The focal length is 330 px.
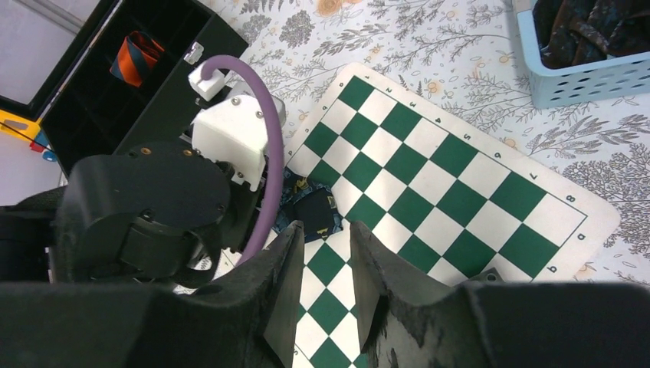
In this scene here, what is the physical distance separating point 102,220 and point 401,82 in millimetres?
351

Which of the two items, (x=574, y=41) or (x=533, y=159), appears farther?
(x=533, y=159)

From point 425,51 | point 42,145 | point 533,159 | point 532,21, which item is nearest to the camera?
point 532,21

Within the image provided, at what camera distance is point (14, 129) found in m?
0.669

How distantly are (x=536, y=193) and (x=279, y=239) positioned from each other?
0.295 metres

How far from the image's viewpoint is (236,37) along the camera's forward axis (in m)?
0.503

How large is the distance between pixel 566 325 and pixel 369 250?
2.99 inches

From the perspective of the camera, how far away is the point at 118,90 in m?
0.553

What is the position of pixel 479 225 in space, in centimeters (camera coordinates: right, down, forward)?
(15.1, 3.7, 33.0)

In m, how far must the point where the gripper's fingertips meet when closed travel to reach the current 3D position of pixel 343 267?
0.241

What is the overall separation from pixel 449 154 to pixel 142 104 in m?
0.468

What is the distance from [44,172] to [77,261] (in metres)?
0.767

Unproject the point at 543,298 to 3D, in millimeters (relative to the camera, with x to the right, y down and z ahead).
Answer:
(22, 11, 33)

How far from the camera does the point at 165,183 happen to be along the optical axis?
0.163 m

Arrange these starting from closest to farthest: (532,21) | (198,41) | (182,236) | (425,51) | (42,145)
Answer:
1. (182,236)
2. (532,21)
3. (425,51)
4. (198,41)
5. (42,145)

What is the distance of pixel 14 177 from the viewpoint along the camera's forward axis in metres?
0.679

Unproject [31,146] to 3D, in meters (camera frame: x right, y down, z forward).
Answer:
(-0.636, -0.089, 0.701)

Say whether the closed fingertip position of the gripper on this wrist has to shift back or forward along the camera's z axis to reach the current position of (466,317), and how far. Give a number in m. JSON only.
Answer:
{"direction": "back", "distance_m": 0.116}

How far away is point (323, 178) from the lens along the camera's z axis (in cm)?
41.7

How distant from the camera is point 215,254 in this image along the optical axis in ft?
0.622

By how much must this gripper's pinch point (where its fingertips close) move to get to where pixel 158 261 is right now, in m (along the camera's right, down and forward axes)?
(-0.089, 0.020, 0.024)

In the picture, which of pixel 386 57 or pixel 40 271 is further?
pixel 386 57

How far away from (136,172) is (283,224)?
0.268 metres

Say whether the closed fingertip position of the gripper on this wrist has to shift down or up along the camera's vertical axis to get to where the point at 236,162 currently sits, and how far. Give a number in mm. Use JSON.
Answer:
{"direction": "up", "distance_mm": 37}

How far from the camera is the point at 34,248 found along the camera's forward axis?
0.178m

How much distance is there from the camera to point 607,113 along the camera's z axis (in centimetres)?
30.7

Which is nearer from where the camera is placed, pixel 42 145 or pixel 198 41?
pixel 198 41
